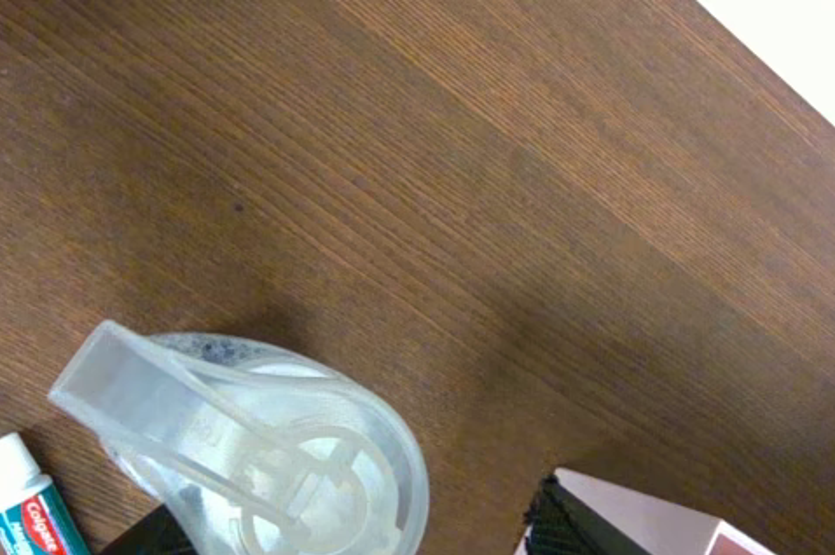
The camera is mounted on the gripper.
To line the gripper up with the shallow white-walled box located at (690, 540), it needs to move 0.109 metres right.
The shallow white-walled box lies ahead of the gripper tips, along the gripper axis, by 0.069 metres.
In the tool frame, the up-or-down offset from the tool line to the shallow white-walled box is 0.082 metres down.
